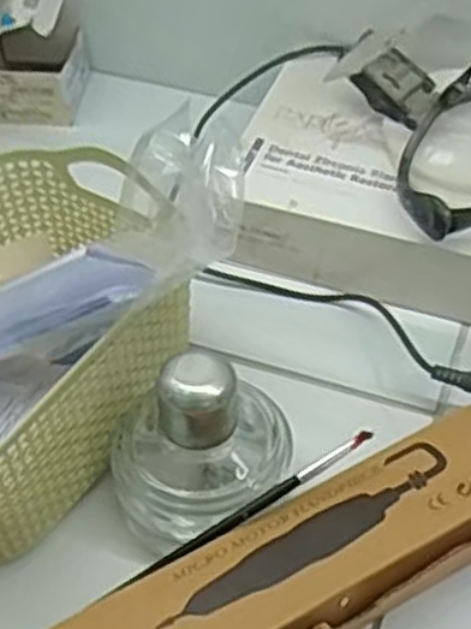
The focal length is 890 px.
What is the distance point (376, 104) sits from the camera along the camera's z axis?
1.549 ft

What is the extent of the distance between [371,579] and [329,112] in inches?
10.51

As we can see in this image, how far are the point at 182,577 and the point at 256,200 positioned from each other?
20.1 centimetres

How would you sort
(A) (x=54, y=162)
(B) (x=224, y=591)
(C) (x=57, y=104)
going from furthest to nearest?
(C) (x=57, y=104)
(A) (x=54, y=162)
(B) (x=224, y=591)

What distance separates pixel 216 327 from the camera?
1.511 ft

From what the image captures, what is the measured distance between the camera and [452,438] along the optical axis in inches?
14.12

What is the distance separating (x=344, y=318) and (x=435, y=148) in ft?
0.311

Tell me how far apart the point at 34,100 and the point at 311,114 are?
0.174m

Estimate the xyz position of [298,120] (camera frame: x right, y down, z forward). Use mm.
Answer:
(34, -102, 491)

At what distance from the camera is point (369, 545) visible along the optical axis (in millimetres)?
327

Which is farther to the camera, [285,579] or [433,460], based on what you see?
[433,460]

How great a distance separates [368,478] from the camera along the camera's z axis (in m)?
0.348

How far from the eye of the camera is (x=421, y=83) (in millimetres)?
471

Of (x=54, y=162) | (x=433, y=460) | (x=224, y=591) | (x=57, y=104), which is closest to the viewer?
(x=224, y=591)

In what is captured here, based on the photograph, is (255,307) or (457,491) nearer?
(457,491)

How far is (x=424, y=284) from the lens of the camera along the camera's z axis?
44.9 centimetres

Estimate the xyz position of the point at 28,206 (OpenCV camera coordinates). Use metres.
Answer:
(-0.099, -0.051, 0.441)

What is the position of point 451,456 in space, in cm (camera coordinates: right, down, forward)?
(8.7, 5.7, 35.2)

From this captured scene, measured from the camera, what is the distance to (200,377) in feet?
1.082

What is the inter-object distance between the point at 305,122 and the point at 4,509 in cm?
26.7

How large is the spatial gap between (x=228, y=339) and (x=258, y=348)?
0.016 metres

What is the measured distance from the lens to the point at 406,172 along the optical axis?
44.0 cm

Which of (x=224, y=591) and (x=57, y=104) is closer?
(x=224, y=591)
